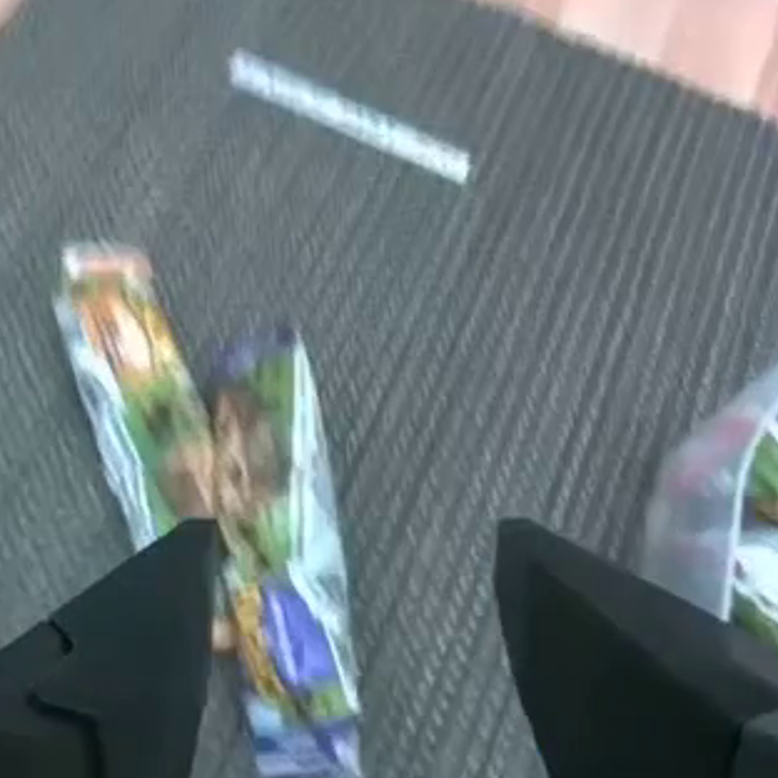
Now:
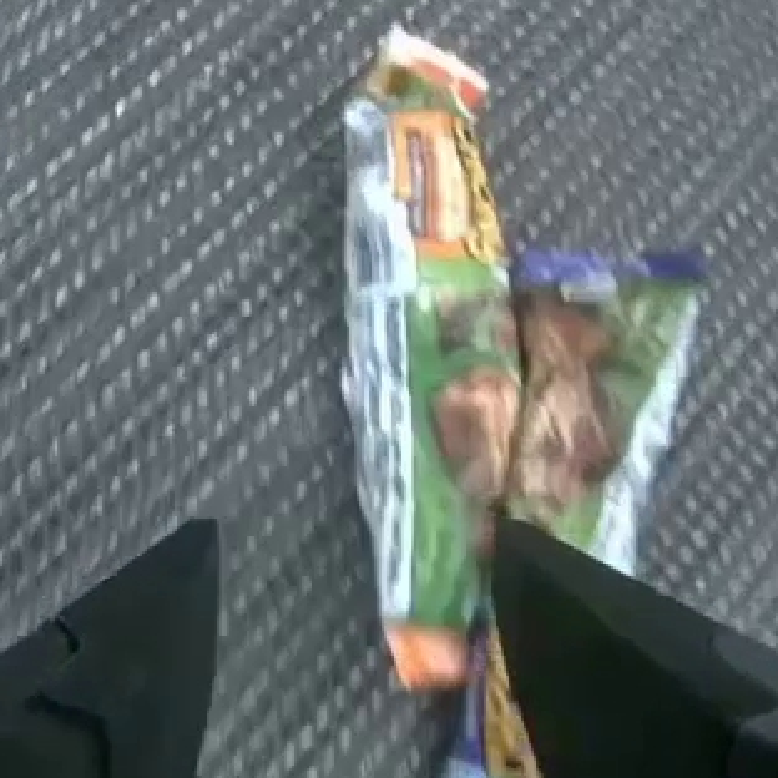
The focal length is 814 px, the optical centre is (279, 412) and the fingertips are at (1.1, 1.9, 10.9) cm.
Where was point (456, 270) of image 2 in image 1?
[151, 386]
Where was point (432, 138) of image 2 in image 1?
[110, 309]
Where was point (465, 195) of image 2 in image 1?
[144, 338]
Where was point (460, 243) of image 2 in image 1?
[150, 369]
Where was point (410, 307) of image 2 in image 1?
[126, 421]
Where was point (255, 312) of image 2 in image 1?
[43, 457]
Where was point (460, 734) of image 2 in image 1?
[242, 680]
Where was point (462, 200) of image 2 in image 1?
[143, 341]
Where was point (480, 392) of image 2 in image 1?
[184, 456]
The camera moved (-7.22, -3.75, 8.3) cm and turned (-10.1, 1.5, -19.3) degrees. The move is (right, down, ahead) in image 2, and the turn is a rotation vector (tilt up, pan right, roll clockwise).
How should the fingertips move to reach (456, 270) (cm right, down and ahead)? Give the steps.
In image 1: (151, 386)
Lens distortion: small
Without the rotation = (151, 386) rotated by (10.1, -1.5, 19.3) degrees = (167, 196)
Parallax in x = 167 - 456 = -289 px
Pixels from centre = 167 - 279 = -112 px
Depth = (focal length * move right - pixels from centre * move ahead) / parallax = (814 * (-7.22) - (-112) * 8.3) / (-289) = (-5877.08 - (-929.6)) / (-289) = -4947.48 / (-289) = 17.1 cm
Right of the camera = (x - centre x) * depth / focal length = (456 - 279) * 17.1 / 814 = 3.7 cm
Down from the camera = (y - centre y) * depth / focal length = (270 - 412) * 17.1 / 814 = -3.0 cm
From the fingertips = (right, down, depth) - fingertips = (3.7, -3.0, 17.1) - (1.1, 1.9, 10.9) = (2.6, -4.9, 6.2) cm
Between the fingers? no
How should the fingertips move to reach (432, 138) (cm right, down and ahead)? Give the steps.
In image 1: (110, 309)
Lens distortion: small
Without the rotation = (110, 309) rotated by (10.1, -1.5, 19.3) degrees = (150, 103)
Parallax in x = 150 - 432 = -282 px
Pixels from centre = 150 - 279 = -129 px
Depth = (focal length * move right - pixels from centre * move ahead) / parallax = (814 * (-7.22) - (-129) * 8.3) / (-282) = (-5877.08 - (-1070.7)) / (-282) = -4806.38 / (-282) = 17.0 cm
Right of the camera = (x - centre x) * depth / focal length = (432 - 279) * 17.0 / 814 = 3.2 cm
Down from the camera = (y - centre y) * depth / focal length = (138 - 412) * 17.0 / 814 = -5.7 cm
From the fingertips = (right, down, depth) - fingertips = (3.2, -5.7, 17.0) - (1.1, 1.9, 10.9) = (2.1, -7.6, 6.1) cm
Between the fingers? no
